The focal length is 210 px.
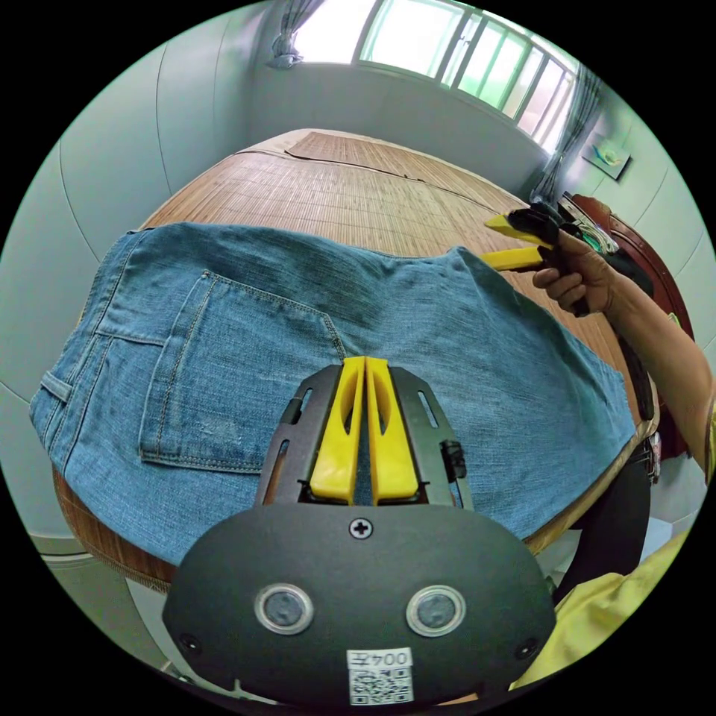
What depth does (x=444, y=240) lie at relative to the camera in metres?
0.31

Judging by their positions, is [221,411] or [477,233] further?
[477,233]

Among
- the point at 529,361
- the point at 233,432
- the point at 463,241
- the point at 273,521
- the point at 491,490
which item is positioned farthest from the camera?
the point at 463,241

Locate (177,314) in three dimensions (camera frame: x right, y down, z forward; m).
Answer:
(-0.142, -0.040, 0.124)

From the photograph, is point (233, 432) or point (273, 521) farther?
point (233, 432)

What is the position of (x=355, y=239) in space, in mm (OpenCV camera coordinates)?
(-7, -170, 256)

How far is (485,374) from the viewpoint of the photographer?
197 millimetres

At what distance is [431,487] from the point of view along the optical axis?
61mm

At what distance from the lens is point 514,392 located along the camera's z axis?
198 mm

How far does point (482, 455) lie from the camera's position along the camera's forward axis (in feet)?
0.53

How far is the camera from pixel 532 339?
24.5 cm

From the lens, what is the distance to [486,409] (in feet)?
0.59

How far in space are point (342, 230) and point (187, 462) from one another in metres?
0.31

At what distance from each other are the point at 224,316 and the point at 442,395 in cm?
19.5

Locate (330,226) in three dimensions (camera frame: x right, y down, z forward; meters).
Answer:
(-0.042, -0.197, 0.259)

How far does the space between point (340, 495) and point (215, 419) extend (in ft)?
0.34

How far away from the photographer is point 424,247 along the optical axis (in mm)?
282

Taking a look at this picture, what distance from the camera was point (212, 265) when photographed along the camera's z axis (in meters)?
0.15

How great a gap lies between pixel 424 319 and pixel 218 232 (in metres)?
0.22

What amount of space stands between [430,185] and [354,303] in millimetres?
557

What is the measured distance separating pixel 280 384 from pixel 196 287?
113 millimetres

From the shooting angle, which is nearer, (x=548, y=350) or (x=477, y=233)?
(x=548, y=350)

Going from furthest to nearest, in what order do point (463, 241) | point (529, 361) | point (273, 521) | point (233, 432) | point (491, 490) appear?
point (463, 241) > point (529, 361) > point (491, 490) > point (233, 432) > point (273, 521)
